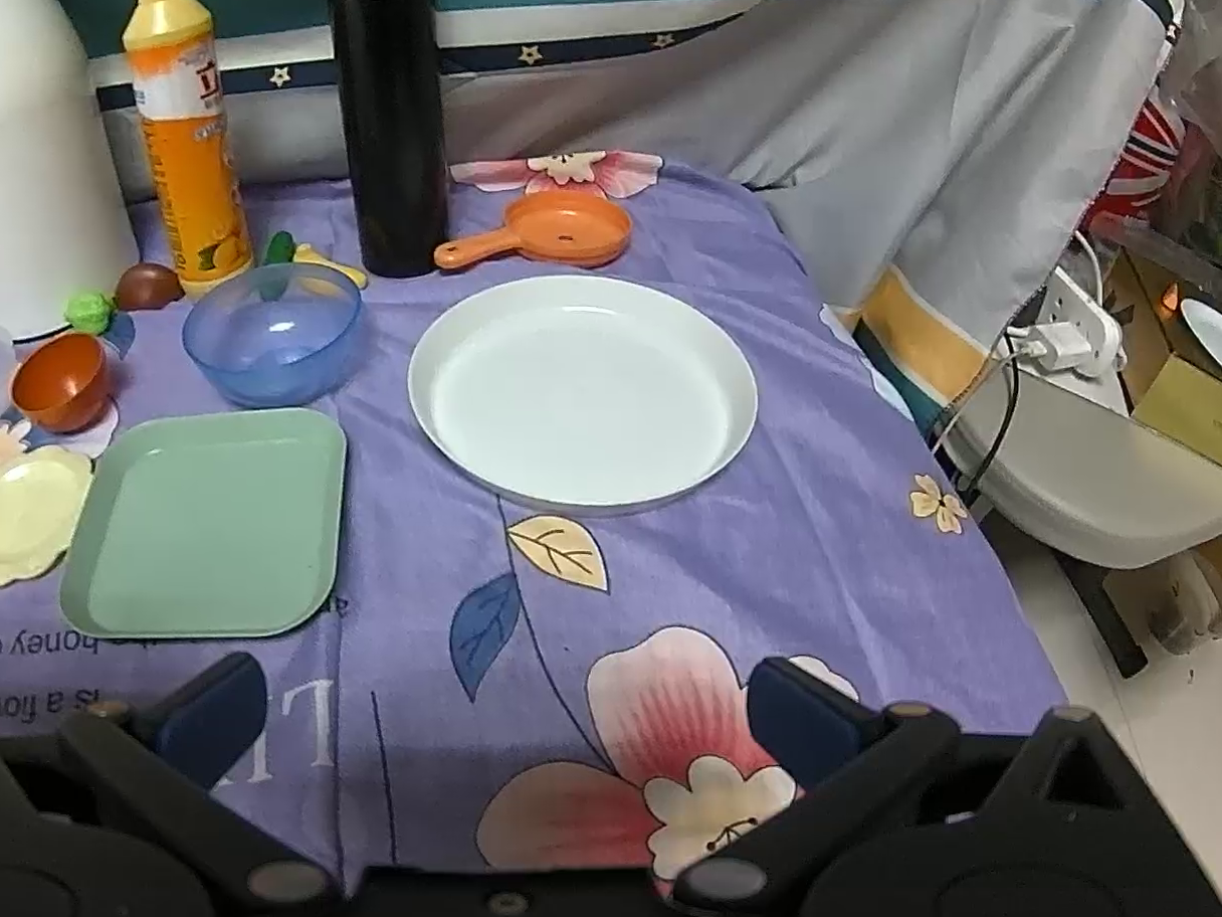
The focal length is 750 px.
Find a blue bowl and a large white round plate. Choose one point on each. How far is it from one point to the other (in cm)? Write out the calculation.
Blue bowl: at (277, 333), depth ≈ 45.3 cm
Large white round plate: at (574, 392), depth ≈ 41.1 cm
Difference across the image ≈ 18.8 cm
Depth difference = 45.3 - 41.1 = 4.2 cm
Straight-line distance = √(difference across the image² + depth difference²) = √(18.8² + 4.2²) = 19.3 cm
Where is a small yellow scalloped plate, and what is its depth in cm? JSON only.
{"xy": [15, 523], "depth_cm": 34.6}
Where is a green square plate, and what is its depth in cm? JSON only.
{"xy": [211, 523], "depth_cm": 35.2}
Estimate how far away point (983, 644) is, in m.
0.302
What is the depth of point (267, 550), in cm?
34.0
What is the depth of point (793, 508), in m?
0.357
